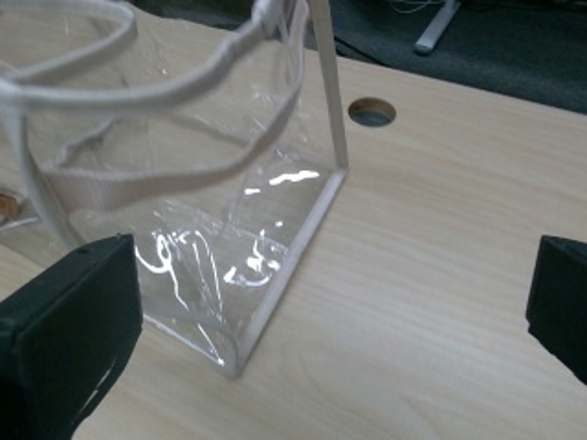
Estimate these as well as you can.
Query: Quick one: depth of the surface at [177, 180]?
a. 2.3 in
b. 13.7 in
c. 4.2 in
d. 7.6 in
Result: b.
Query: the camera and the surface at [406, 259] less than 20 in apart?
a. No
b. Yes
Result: b.
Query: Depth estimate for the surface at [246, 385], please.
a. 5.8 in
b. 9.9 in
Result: b.
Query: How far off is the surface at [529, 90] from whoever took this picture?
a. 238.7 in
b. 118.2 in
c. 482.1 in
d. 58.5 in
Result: d.
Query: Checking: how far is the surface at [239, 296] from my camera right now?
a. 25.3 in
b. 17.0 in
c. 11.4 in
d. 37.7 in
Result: c.
